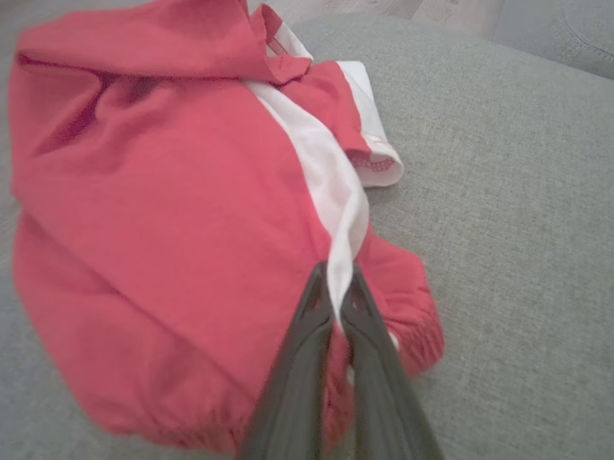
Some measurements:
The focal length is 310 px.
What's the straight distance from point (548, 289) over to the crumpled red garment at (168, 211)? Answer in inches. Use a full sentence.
Measured in 3D, the distance from point (548, 289) to the crumpled red garment at (168, 211) is 5.7 inches.
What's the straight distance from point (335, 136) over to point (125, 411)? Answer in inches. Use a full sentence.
Measured in 3D, the distance from point (335, 136) to point (125, 411) is 4.7 inches.
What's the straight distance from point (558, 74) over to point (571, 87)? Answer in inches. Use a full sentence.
Measured in 3D, the distance from point (558, 74) to point (571, 87) is 0.6 inches.
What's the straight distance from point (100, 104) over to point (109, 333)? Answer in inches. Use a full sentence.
Measured in 3D, the distance from point (100, 104) to point (109, 333) is 4.0 inches.
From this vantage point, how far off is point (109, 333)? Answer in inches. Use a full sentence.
The camera sees point (109, 333) at a depth of 4.0 inches.
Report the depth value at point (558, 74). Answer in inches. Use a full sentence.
From the viewpoint of this photo, point (558, 74) is 7.5 inches away.
